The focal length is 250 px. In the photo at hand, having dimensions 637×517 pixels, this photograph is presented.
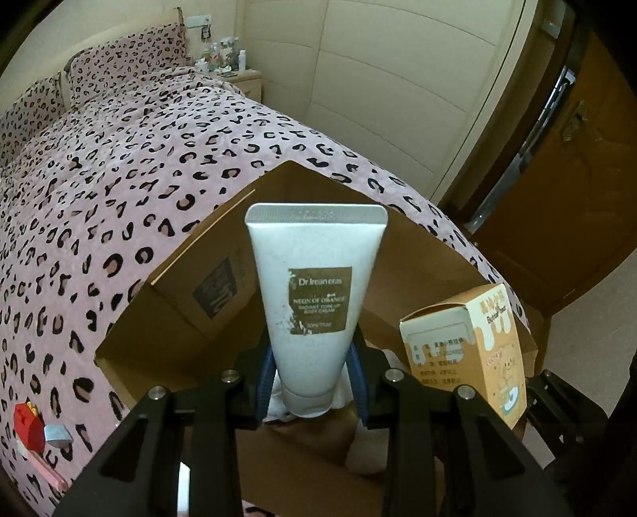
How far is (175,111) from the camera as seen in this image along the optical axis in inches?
20.56

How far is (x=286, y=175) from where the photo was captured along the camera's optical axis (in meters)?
0.14

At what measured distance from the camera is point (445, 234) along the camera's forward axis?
0.38 m

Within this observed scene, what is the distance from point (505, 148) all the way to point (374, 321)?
4.064ft

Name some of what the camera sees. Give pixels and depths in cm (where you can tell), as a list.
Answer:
- bed (167, 131): 45.5 cm
- brown wooden door (573, 191)

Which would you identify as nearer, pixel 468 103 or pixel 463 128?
pixel 468 103

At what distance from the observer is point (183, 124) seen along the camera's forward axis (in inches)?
18.66

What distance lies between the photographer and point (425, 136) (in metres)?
0.77

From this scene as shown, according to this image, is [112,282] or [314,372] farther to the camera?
[112,282]

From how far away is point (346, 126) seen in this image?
103.0cm

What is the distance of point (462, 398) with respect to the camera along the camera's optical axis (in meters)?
0.06

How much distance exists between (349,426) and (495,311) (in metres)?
0.19

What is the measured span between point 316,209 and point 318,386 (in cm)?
8.1

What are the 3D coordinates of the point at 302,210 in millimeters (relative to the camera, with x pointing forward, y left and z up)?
(67, 2, 15)

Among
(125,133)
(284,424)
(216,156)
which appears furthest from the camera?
(125,133)

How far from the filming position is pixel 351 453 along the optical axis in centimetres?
18.0

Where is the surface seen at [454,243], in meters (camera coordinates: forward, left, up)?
(0.372, -0.249, 0.038)

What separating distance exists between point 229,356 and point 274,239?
18.3 cm
